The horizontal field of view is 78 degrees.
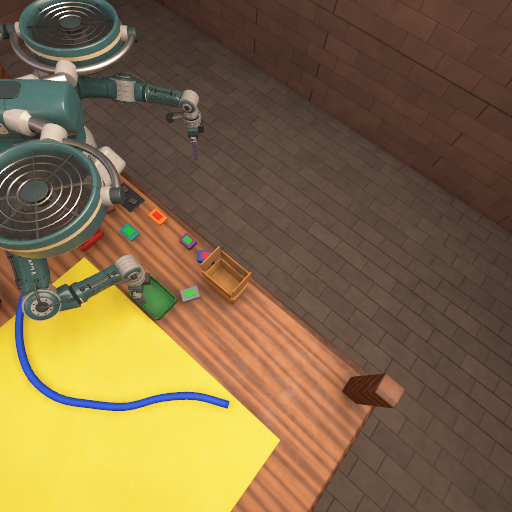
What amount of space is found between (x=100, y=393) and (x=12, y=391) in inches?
10.72

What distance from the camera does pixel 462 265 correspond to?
212.5 centimetres

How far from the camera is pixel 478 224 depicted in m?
2.261

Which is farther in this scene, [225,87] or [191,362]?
[225,87]

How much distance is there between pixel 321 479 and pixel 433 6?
2.205 meters

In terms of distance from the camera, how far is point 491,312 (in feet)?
6.599

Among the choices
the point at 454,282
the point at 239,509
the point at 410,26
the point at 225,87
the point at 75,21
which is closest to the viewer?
the point at 75,21

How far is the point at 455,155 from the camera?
211.6 centimetres

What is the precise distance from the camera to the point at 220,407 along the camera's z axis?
3.394ft

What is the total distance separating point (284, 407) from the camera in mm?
1056

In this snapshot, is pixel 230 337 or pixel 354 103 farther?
pixel 354 103

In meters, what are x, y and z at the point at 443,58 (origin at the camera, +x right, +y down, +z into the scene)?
(1.046, -1.102, 1.772)

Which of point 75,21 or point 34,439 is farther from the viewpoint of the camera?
point 34,439

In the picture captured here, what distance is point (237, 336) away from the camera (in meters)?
1.134

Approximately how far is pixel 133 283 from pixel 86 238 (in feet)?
1.138

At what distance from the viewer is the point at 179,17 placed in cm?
288.5

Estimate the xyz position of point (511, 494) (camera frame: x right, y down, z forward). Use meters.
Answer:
(1.315, 1.228, 1.635)

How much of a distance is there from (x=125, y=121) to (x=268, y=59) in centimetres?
124.0

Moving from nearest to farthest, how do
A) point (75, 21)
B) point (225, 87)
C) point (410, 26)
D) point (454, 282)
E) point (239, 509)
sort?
1. point (75, 21)
2. point (239, 509)
3. point (410, 26)
4. point (454, 282)
5. point (225, 87)

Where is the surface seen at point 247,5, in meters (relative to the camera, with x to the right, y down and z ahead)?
(-0.063, -1.851, 2.348)

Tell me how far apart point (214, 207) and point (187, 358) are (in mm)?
1268

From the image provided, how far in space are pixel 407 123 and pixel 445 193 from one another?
597mm

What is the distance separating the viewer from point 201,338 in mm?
1122
